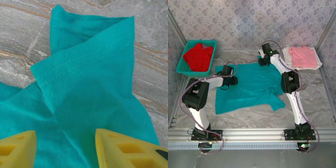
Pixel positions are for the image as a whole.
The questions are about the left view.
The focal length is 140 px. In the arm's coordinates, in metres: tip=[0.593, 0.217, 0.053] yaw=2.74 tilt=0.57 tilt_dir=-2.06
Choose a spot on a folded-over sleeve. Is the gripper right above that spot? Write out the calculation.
Folded-over sleeve: at (92, 52)
Where the gripper would land: (64, 130)
Offset right in the picture ~ 0.023 m
Offset up in the picture ~ 0.062 m
Picture right, in the arm's axes = (cos(yaw), sin(yaw)) = (cos(2.74), sin(2.74)) = (-0.920, 0.391)
Picture up, in the arm's axes = (-sin(yaw), cos(yaw)) = (-0.391, -0.920)
Move = offset right * picture right + offset up * picture up = 0.023 * (-0.920, 0.391) + 0.062 * (-0.391, -0.920) = (-0.045, -0.048) m
Target = tip + move = (0.593, 0.217) + (-0.045, -0.048) = (0.548, 0.169) m
Length of the move = sqrt((-0.045)**2 + (-0.048)**2) = 0.066 m
Lined up (within 0.02 m)? 0.066 >= 0.02, so no
